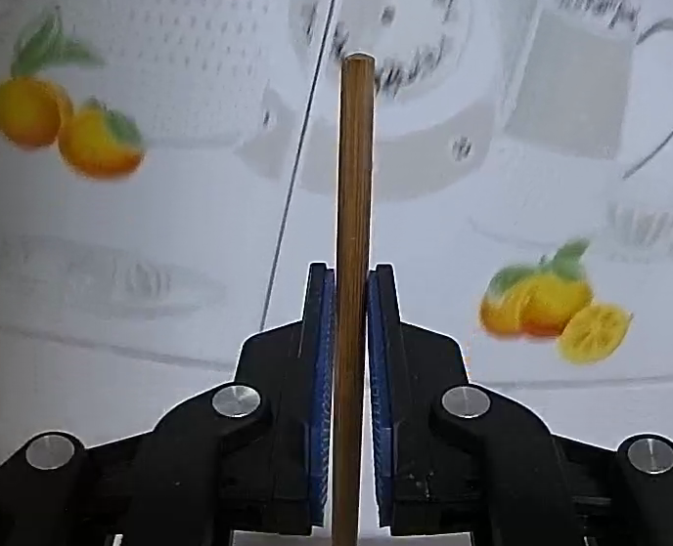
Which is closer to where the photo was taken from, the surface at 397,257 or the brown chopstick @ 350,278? the brown chopstick @ 350,278
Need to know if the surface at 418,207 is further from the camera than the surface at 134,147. yes
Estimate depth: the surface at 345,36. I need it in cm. 22.3 cm
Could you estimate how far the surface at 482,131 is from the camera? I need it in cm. 25.0 cm
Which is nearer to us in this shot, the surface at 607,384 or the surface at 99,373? the surface at 99,373
